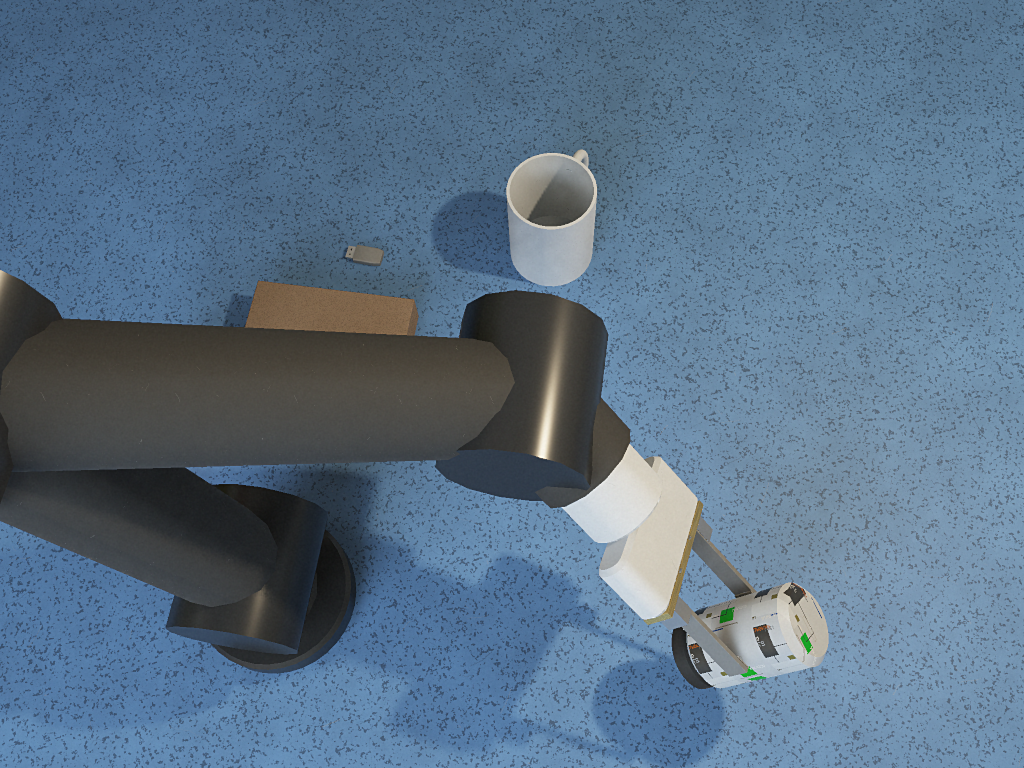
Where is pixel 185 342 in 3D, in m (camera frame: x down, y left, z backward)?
(-0.023, 0.181, -0.555)

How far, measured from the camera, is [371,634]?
92.2 centimetres

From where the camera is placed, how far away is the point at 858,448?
0.976 metres

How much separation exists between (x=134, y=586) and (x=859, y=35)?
1000 millimetres

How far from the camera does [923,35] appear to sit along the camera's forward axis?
117.3 cm

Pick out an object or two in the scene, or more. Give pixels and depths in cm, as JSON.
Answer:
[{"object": "plug", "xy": [365, 255], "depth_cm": 107.2}, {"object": "jar", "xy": [756, 637], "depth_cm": 75.0}]

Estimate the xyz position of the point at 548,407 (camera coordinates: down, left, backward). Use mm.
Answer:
(15, -24, -657)

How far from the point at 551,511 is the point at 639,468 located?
258 millimetres

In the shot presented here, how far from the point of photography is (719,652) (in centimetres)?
75.3

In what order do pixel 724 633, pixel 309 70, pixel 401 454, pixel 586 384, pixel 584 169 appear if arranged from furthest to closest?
pixel 309 70, pixel 584 169, pixel 724 633, pixel 586 384, pixel 401 454

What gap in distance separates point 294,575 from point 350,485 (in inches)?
7.10

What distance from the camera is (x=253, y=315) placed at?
1012 millimetres

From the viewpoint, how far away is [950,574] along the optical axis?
3.037 ft

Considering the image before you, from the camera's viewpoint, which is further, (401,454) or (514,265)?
(514,265)

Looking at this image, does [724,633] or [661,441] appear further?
[661,441]

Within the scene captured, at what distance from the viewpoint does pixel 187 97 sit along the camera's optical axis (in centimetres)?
117.3

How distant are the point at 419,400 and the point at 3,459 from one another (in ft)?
0.762

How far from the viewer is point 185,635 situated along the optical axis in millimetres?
829
